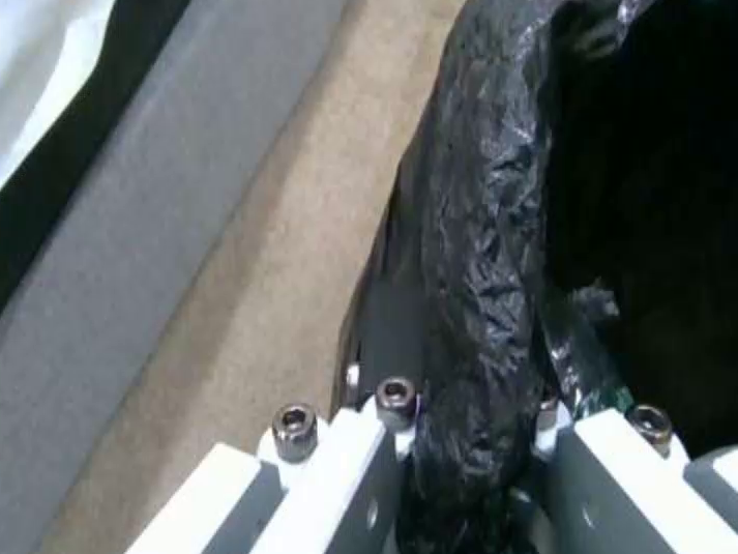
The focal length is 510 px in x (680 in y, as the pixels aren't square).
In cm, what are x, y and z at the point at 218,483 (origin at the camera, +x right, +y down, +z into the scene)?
(-2.5, 2.5, 8.5)

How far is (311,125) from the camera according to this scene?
2.175 feet

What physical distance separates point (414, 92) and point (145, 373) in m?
0.409

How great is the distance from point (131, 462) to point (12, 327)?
6.67 inches

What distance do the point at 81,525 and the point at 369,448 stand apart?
51.7 cm

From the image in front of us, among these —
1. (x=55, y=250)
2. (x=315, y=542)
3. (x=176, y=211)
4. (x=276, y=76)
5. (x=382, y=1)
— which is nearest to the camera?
(x=315, y=542)

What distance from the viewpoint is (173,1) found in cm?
45.1

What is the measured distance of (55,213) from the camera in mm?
391

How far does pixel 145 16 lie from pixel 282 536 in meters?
0.429

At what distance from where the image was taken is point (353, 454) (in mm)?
88

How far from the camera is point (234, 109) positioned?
0.559 metres

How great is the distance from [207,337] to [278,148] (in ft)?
0.675

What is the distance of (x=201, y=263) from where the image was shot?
0.589 metres

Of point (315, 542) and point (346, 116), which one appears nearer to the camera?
point (315, 542)

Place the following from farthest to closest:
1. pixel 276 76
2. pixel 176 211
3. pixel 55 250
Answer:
1. pixel 276 76
2. pixel 176 211
3. pixel 55 250

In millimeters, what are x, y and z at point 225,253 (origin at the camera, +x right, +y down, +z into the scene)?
(-167, -21, 601)

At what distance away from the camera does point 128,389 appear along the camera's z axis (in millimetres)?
541

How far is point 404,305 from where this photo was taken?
0.113m

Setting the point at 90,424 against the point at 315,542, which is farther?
the point at 90,424

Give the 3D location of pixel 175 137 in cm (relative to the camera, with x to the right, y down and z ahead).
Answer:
(-18.3, -10.0, 48.9)

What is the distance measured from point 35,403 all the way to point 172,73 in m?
0.240

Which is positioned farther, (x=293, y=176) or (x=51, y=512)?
(x=293, y=176)

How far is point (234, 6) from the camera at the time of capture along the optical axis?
0.516 meters
